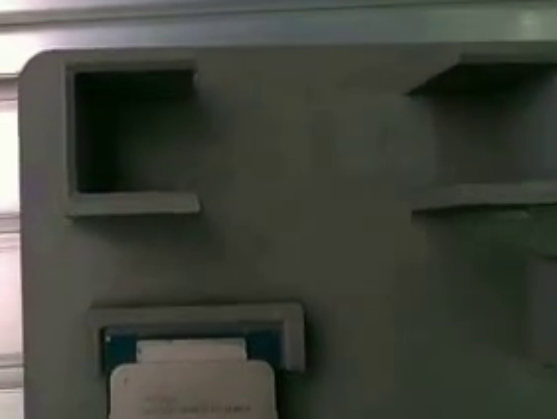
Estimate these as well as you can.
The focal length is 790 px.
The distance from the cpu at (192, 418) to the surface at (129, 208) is 2.4 inches.
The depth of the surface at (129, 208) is 6.9 inches.
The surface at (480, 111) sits 9.0 inches from the camera.
